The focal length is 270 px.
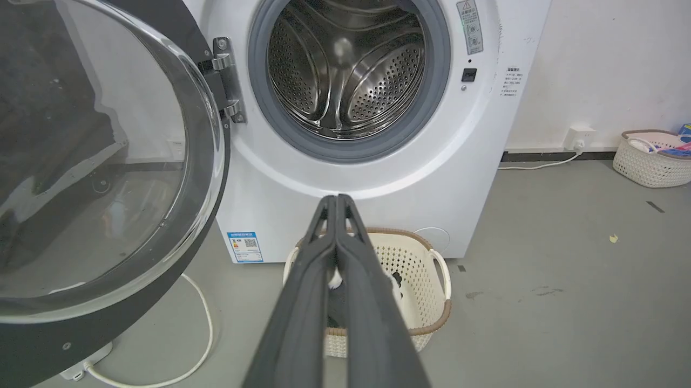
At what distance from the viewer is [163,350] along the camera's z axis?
1.742 feet

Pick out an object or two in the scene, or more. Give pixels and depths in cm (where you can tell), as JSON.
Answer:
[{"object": "washing machine door", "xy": [102, 161]}, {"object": "white washing machine", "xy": [432, 178], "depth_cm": 53.1}, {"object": "cream basket", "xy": [427, 270], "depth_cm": 55.1}]

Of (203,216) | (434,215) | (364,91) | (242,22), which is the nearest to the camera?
(203,216)

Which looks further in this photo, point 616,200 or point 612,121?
point 612,121

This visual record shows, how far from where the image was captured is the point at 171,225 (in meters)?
0.332

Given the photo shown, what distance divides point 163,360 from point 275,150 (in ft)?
1.571

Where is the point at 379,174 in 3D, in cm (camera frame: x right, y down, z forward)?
(7.6, -2.7, 54.4)

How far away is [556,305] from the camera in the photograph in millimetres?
593

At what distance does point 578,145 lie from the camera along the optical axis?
1.031 meters

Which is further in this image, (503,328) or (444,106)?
(503,328)

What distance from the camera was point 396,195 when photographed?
555 millimetres

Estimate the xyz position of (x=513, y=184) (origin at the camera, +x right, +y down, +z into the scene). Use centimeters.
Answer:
(65.5, -1.3, 99.9)

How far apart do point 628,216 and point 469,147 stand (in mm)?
794

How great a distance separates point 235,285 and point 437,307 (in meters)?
0.473

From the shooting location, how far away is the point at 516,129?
1034 millimetres

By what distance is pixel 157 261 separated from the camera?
0.281m

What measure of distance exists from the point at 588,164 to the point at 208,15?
1450mm

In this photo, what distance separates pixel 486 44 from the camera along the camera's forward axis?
0.410 metres
